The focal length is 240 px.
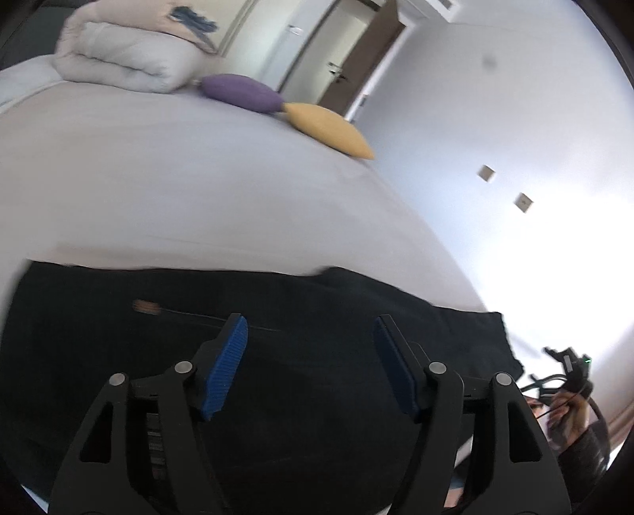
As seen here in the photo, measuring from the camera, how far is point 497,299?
1095 millimetres

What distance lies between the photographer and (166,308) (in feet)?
0.58

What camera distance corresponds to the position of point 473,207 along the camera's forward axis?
4.222 ft

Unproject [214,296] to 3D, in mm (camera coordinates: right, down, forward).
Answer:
(-89, 35, 209)

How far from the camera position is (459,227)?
1.37 metres

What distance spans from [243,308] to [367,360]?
5.27 inches

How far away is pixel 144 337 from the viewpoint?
0.15m

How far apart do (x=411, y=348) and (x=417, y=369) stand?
1.3cm

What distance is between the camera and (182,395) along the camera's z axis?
0.06 m

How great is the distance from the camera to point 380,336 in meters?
0.11

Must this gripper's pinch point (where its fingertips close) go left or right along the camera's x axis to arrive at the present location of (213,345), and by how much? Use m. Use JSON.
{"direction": "left", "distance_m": 0.039}

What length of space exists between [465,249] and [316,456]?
1524 millimetres

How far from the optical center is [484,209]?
1.22m

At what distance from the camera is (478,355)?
0.33 metres

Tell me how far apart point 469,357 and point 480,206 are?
4.272 ft

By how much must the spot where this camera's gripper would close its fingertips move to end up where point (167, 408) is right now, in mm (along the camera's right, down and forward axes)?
(-41, 7, -80)

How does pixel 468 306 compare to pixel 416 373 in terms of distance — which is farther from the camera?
pixel 468 306

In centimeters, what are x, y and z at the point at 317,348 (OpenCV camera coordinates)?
(0.5, 8.5, 22.0)

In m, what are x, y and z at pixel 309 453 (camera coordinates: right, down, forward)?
(-0.002, 0.144, 0.139)

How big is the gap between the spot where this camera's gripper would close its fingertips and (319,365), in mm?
98

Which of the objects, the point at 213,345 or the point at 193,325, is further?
the point at 193,325

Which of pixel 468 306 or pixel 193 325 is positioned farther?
pixel 468 306

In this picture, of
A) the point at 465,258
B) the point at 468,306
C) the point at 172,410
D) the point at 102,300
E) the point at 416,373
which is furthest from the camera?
the point at 465,258

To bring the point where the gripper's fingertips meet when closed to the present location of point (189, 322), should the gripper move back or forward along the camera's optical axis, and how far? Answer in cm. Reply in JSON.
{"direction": "forward", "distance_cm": 4.8}

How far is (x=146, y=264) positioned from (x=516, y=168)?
1684 mm

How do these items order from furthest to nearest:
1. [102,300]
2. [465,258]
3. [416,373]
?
[465,258], [102,300], [416,373]

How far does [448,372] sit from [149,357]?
0.596ft
